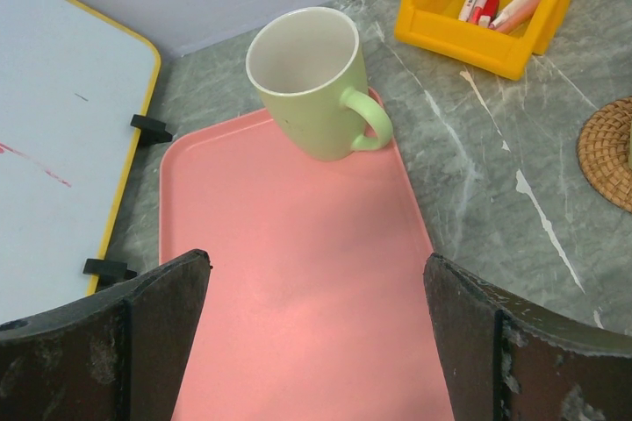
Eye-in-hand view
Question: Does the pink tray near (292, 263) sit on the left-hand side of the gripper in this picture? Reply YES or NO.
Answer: YES

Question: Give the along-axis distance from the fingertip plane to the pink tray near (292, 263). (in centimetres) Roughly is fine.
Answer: 8 centimetres

